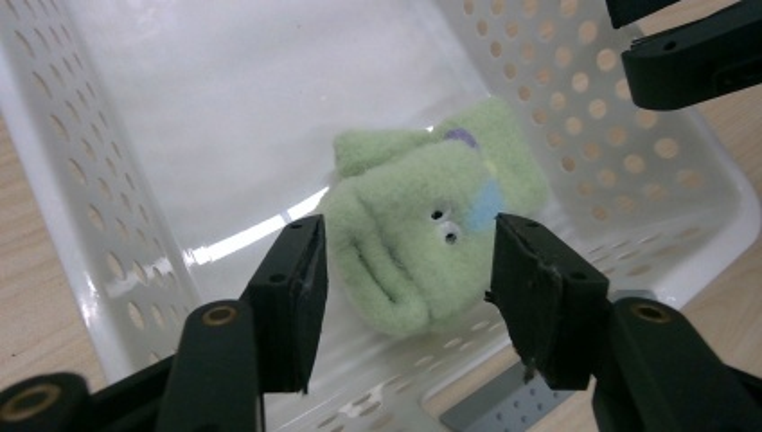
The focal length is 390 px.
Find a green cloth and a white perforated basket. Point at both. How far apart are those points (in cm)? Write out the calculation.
Green cloth: pixel (416, 200), depth ≈ 14.0 cm
White perforated basket: pixel (180, 103), depth ≈ 19.2 cm
Difference in the image plane ≈ 12.2 cm
Depth difference = 19.2 - 14.0 = 5.2 cm
Total distance = √(difference in the image plane² + depth difference²) = √(12.2² + 5.2²) = 13.3 cm
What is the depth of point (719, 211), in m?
0.147
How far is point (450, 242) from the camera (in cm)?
14.7
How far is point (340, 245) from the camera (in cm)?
13.9
